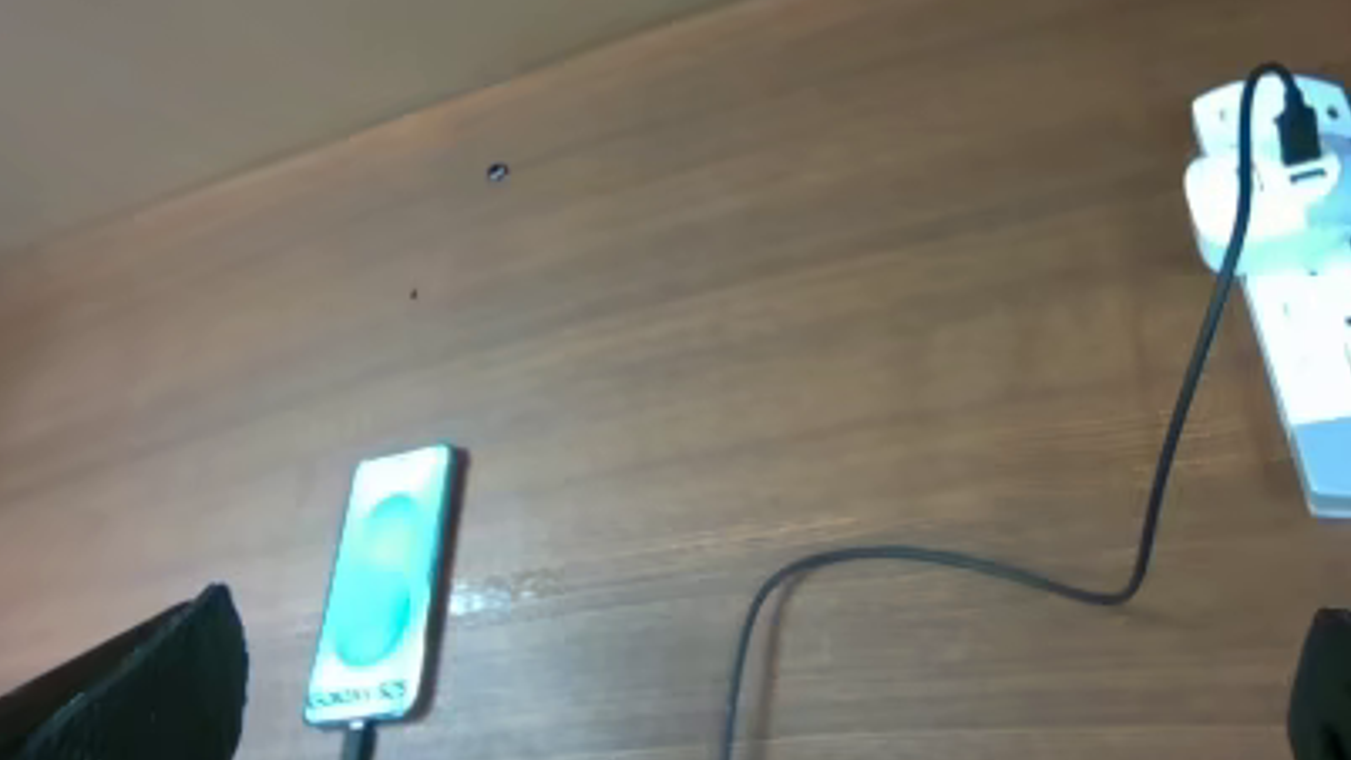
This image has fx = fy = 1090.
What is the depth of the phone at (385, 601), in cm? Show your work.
Physical span ≈ 13.8 cm
Edge pixels: (364, 716), (414, 452)
Span in the image = √((414 − 364)² + (716 − 452)²) = 269 px
Distance from the camera = focal length × physical span ÷ span in the image = 1090 × 13.8 ÷ 269 = 55.9 cm
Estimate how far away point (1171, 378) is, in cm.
47.1
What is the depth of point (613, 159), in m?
0.689
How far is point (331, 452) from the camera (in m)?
0.646
